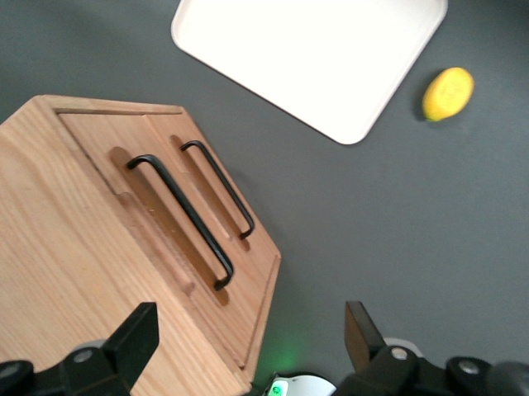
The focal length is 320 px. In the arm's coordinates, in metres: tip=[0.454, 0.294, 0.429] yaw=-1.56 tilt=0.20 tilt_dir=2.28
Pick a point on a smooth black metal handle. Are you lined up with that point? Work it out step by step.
Smooth black metal handle: pixel (150, 158)
Spot straight below the gripper: (300, 165)
Offset right in the picture ≈ -0.137 m
Offset up in the picture ≈ 0.051 m
Picture right, in the arm's axes = (cos(yaw), sin(yaw)) = (cos(-1.56), sin(-1.56)) = (0.011, -1.000)
Picture up, in the arm's axes = (-sin(yaw), cos(yaw)) = (1.000, 0.011)
Move = offset right * picture right + offset up * picture up = -0.137 * (0.011, -1.000) + 0.051 * (1.000, 0.011) = (0.049, 0.138) m
New position = tip + move = (0.454, 0.294) + (0.049, 0.138) = (0.503, 0.432) m
Length of the move = sqrt(0.049^2 + 0.138^2) = 0.146 m
Lined up (within 0.02 m)? 0.146 >= 0.02, so no
